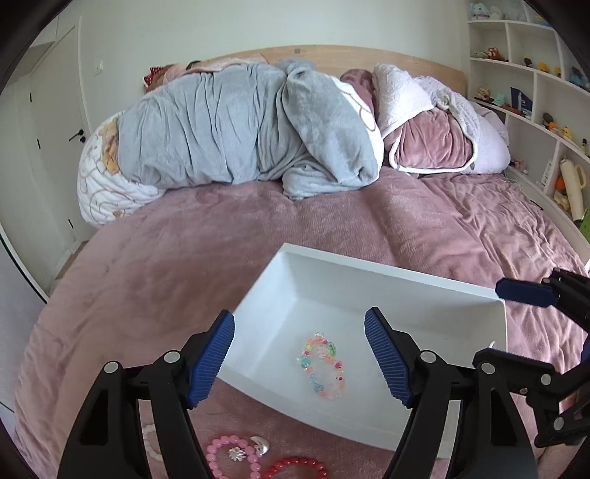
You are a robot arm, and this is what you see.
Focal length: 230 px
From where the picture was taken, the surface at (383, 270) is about 242 millimeters away.
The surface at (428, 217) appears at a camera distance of 443 millimeters.
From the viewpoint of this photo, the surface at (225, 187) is 706 millimeters away.
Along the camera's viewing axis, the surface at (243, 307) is 239 millimeters out.
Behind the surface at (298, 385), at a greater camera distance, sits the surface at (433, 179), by 440 millimeters.
